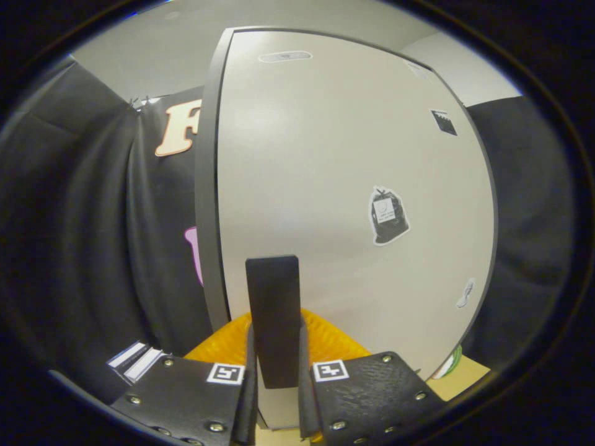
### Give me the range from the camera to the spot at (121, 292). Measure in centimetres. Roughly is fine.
Around 49 cm.

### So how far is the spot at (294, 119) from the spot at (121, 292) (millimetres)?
Around 817 mm.

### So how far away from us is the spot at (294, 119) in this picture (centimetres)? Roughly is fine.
Around 17 cm.

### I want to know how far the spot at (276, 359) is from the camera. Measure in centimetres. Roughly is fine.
Around 10 cm.

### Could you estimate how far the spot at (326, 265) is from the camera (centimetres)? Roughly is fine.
Around 15 cm.

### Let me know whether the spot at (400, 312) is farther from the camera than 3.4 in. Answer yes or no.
Yes.

